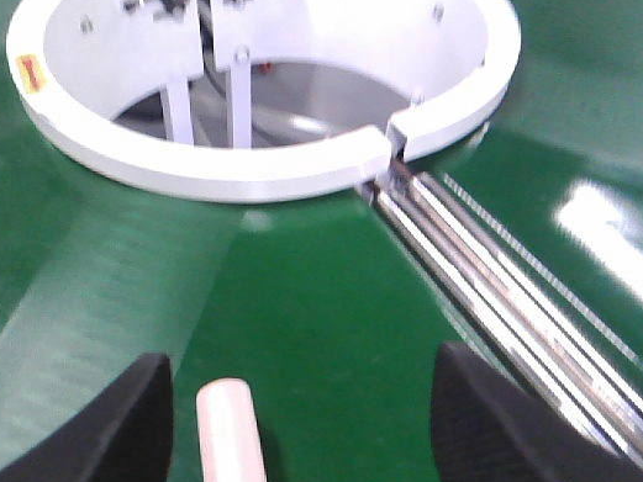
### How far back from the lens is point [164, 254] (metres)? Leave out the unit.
0.565

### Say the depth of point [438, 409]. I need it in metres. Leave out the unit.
0.113

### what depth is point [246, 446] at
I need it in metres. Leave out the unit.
0.395

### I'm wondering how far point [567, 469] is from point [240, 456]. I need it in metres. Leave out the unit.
0.344

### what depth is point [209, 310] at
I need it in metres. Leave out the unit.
0.529

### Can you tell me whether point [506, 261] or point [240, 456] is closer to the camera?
point [240, 456]

